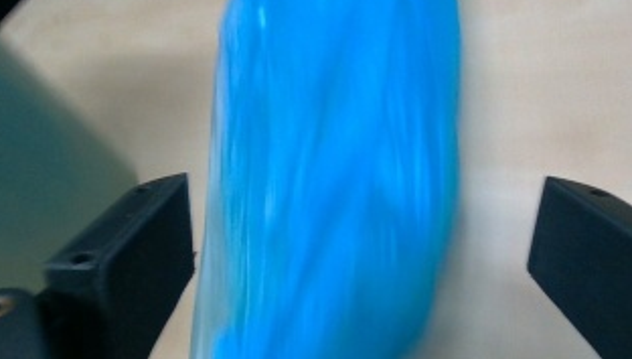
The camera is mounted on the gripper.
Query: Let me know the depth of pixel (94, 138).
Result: Approximately 27.4 cm
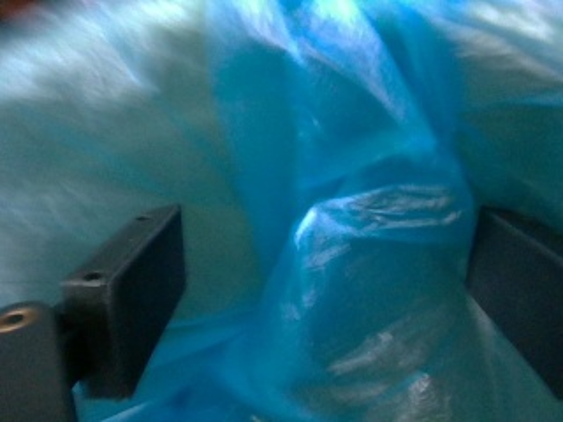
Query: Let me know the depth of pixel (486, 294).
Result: Approximately 9.1 cm
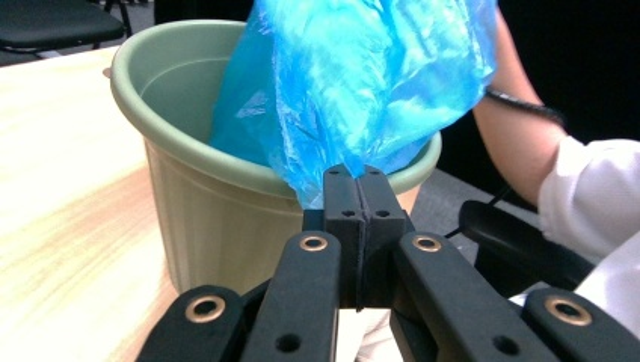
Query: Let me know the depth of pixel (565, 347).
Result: Approximately 5.0 cm
